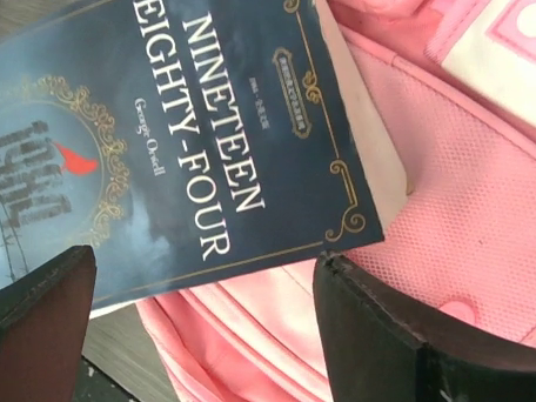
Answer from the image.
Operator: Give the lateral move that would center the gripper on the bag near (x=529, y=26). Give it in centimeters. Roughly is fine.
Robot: 13 centimeters right
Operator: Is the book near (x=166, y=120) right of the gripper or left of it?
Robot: left
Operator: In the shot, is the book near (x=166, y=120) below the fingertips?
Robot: no
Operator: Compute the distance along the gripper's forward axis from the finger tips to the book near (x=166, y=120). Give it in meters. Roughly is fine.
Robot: 0.09 meters
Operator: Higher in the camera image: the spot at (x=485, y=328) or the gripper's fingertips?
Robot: the gripper's fingertips
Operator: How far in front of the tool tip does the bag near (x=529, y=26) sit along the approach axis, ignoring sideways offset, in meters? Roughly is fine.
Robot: 0.09 meters
